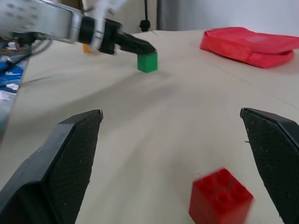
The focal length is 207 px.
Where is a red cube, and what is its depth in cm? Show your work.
Location: (221, 197)
Edge pixels: (190, 196), (253, 196)
Size in pixels = 253 − 190 = 63 px
True size ≈ 4.3 cm
Depth = focal length × true size ÷ size in pixels = 207 × 4.3 ÷ 63 = 14.1 cm
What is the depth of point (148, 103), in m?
0.31
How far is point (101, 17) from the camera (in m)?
0.33
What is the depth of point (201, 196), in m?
0.14
